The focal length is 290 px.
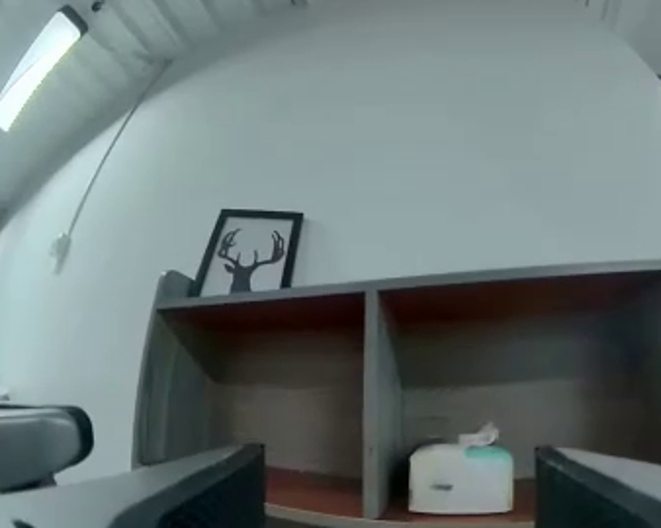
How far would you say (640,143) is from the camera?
0.362 m

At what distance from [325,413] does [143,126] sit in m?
1.426

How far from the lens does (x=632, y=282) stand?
0.207 meters

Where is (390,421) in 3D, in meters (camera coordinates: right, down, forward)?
(0.056, 0.158, 0.265)

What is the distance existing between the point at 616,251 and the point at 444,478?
40.6 cm

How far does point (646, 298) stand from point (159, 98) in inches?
71.13

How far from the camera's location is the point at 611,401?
0.768ft

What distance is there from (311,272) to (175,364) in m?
0.251

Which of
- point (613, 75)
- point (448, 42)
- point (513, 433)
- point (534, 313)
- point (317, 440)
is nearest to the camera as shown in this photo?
point (513, 433)

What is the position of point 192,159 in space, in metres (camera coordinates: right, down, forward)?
(-0.402, -0.306, 0.841)

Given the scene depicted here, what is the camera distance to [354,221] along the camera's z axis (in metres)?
0.507

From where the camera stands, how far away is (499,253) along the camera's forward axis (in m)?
0.386

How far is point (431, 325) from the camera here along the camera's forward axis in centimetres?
37.2

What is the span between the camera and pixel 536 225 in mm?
380

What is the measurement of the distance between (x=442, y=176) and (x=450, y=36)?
0.552 meters

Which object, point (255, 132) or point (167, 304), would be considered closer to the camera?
point (167, 304)

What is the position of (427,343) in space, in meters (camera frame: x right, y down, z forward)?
(0.127, 0.104, 0.364)

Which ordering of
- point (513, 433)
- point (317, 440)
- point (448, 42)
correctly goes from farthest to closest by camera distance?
point (448, 42) → point (317, 440) → point (513, 433)

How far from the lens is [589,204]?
0.360 metres

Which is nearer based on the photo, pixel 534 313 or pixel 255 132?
pixel 534 313

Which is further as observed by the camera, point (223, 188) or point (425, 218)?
point (223, 188)

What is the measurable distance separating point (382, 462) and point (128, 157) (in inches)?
54.47

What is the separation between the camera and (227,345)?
0.474 metres
